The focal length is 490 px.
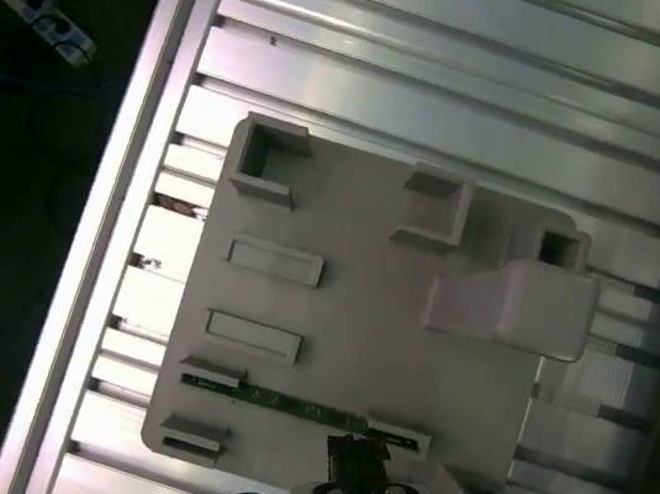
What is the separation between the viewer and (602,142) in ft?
1.025

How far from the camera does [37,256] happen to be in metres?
1.109

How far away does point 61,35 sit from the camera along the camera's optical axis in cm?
114.3

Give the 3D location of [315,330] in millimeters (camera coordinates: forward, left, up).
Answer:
(289, 9, -50)

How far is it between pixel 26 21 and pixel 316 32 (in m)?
1.139

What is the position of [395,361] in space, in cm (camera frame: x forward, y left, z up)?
(28.9, -3.9, -6.9)

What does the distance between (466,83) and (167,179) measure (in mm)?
197

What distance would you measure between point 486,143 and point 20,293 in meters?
1.145

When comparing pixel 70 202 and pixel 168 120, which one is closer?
pixel 168 120

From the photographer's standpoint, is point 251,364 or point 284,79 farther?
point 284,79

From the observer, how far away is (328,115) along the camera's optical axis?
30.9cm

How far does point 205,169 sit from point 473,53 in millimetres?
184

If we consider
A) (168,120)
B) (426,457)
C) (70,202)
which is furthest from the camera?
(70,202)

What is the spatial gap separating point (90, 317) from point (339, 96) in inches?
8.07

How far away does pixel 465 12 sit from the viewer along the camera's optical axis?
31.7cm

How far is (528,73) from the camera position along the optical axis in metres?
0.315

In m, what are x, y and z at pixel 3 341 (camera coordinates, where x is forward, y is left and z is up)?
(1.092, 0.750, -0.218)

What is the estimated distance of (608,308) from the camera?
304mm

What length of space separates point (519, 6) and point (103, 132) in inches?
41.40

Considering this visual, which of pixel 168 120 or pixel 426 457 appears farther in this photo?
pixel 168 120

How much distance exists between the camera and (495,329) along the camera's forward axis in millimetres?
160

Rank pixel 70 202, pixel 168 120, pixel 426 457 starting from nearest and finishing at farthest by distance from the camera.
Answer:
pixel 426 457
pixel 168 120
pixel 70 202

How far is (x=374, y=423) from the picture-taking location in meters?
0.263
